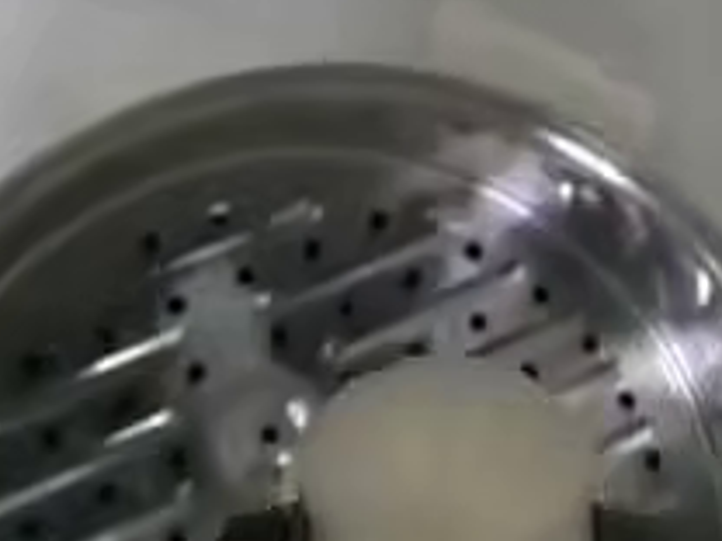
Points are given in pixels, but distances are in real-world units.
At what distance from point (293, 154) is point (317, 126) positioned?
24mm

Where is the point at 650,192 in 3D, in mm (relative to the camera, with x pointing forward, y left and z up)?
(350, -89, 24)

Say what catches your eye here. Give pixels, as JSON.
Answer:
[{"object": "bun", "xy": [449, 521]}]

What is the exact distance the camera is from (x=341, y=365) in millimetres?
386

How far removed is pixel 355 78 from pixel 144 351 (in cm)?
11.3

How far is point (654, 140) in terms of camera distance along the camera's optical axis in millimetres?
607

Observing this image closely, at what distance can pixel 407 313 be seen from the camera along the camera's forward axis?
393mm

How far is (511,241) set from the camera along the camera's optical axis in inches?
15.67

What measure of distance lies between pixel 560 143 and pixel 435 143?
0.042m

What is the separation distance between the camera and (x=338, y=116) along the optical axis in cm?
35.8

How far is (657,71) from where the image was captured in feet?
2.016

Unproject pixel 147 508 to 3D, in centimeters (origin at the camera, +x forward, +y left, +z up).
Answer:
(36.7, 6.7, -7.5)

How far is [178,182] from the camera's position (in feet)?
1.261

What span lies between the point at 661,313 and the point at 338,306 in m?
0.108

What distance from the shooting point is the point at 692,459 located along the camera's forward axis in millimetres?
392
